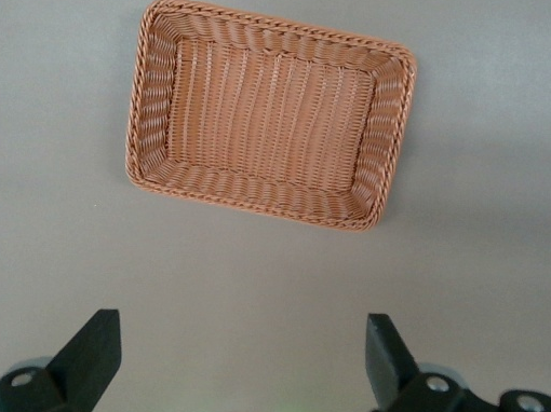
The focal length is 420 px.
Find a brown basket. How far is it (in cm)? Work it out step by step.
Position in the image: (268, 114)
Edge pixels: (133, 88), (399, 141)
Size in the image = sqrt((399 - 133)**2 + (141 - 88)**2) = 271 px
True size ~ 34.2 cm
Distance from the camera = focal length * true size / size in the image = 420 * 34.2 / 271 = 53.0 cm
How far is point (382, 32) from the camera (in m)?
0.561
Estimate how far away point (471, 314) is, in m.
0.642
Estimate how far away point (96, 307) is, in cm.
65.9
